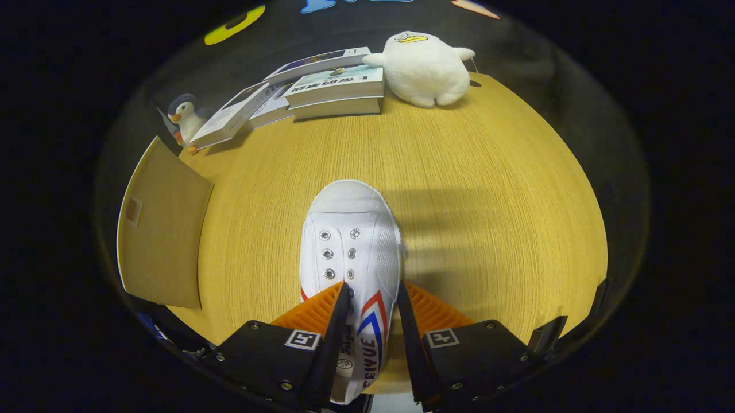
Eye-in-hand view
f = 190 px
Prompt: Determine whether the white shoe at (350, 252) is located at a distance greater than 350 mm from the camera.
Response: no

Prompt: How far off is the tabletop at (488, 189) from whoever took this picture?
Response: 192 mm

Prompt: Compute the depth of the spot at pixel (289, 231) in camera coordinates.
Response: 206 mm

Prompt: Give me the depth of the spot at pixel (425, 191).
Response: 202 mm

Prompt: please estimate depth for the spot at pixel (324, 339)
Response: 71 mm

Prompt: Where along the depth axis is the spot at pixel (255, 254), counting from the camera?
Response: 200 mm

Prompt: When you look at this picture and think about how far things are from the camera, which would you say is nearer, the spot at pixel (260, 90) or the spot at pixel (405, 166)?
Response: the spot at pixel (405, 166)

